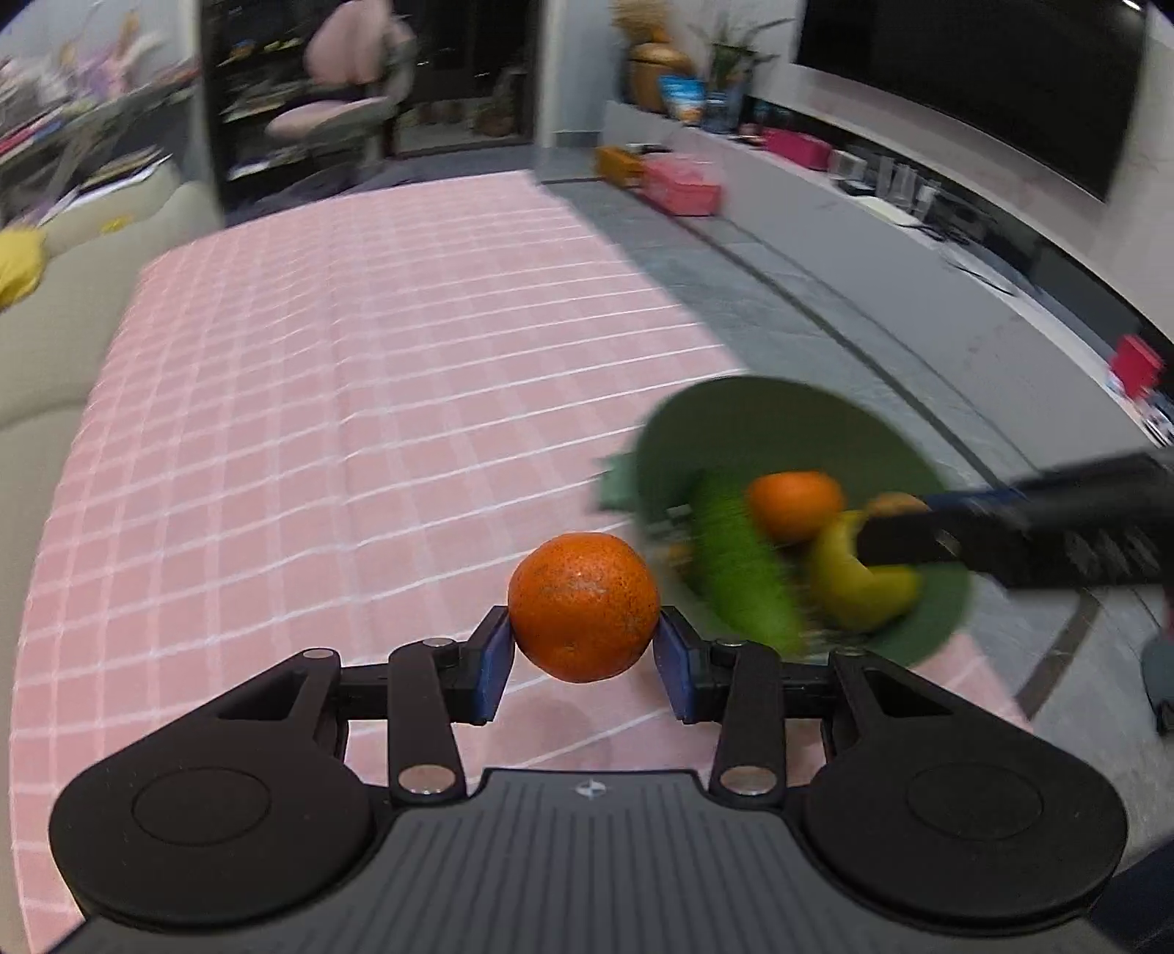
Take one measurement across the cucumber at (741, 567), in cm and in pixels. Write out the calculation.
Real size ≈ 3.8 cm
Opposite edges: (700, 581), (776, 557)
Size in the image = √((776 - 700)² + (581 - 557)²) = 80 px
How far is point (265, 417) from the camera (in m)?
0.377
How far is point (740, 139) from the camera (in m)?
1.714
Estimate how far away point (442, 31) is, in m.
2.488
